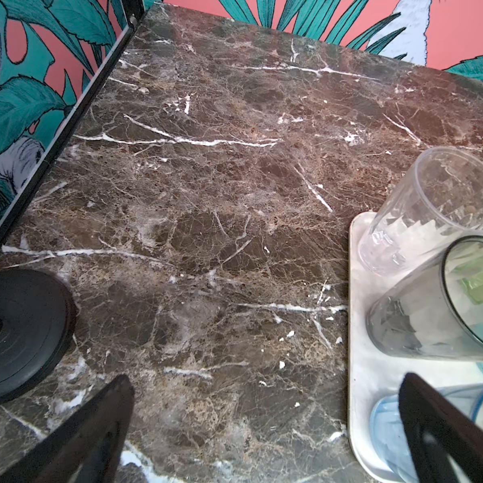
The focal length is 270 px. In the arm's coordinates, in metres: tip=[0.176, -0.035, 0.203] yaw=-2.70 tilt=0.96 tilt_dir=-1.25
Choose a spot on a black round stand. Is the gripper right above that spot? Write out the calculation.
Black round stand: at (1, 337)
Going straight down, the gripper lands at: (232, 388)
Error right in the picture ≈ -0.211 m
Error up in the picture ≈ 0.039 m
Picture right, in the arm's axes = (cos(yaw), sin(yaw)) = (cos(-2.70), sin(-2.70)) = (-0.904, -0.427)
Picture up, in the arm's axes = (-sin(yaw), cos(yaw)) = (0.427, -0.904)
Move = error right × picture right + error up × picture up = -0.211 × (-0.904, -0.427) + 0.039 × (0.427, -0.904) = (0.207, 0.055) m
New position = tip + move = (0.176, -0.035) + (0.207, 0.055) = (0.383, 0.020) m
Length of the move = √(0.207² + 0.055²) = 0.214 m
Lined up (within 0.02 m)? 0.214 ≥ 0.02, so no
